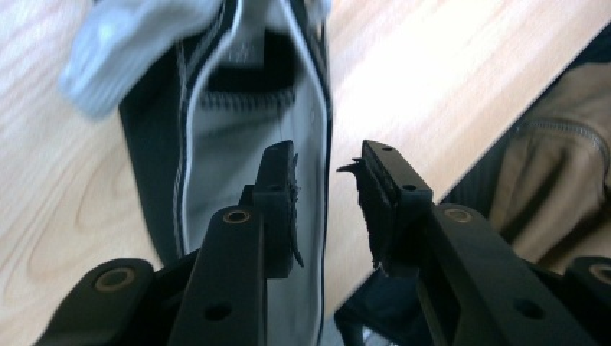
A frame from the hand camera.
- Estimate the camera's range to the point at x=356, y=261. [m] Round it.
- 0.18 m
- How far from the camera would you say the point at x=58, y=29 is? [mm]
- 120 mm
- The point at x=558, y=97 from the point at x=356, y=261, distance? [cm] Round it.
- 21 cm
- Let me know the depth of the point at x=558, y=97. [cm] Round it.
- 24 cm
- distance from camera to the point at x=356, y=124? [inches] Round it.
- 6 in
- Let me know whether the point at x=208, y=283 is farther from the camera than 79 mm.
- no
